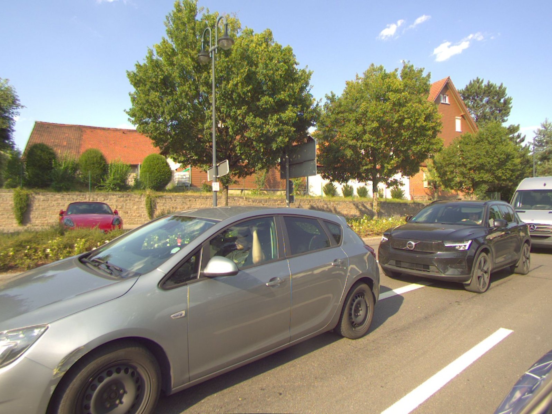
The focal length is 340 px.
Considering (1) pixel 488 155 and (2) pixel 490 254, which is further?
(1) pixel 488 155

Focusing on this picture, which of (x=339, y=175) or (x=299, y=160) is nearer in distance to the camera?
(x=299, y=160)

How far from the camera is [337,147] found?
59.0 feet

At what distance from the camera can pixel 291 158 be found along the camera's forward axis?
50.7 ft

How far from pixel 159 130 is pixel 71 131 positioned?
32841 mm

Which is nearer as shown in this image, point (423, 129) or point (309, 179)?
point (423, 129)

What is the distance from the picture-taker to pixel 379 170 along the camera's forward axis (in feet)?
65.2

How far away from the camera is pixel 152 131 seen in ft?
41.8

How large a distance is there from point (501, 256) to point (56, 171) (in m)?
21.8

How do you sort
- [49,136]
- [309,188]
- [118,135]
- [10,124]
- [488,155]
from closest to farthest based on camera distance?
[10,124] < [488,155] < [309,188] < [49,136] < [118,135]

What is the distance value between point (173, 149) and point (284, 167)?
5.03m

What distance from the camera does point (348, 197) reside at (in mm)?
29519

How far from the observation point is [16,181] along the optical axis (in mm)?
18796

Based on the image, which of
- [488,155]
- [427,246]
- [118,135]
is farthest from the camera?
[118,135]

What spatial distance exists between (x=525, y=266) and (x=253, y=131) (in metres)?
8.32

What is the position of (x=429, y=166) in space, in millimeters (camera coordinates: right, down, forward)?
(15656, -4004, 35728)

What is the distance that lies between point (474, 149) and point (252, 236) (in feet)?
79.8

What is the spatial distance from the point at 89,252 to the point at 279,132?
9.62m

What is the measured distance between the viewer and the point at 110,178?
829 inches

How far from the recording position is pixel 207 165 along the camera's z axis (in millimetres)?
13075

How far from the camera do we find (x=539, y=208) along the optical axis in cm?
1176

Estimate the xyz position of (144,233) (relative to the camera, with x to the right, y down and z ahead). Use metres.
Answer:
(-1.42, 0.27, 3.62)

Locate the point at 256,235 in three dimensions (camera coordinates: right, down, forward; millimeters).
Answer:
(-191, 261, 3303)
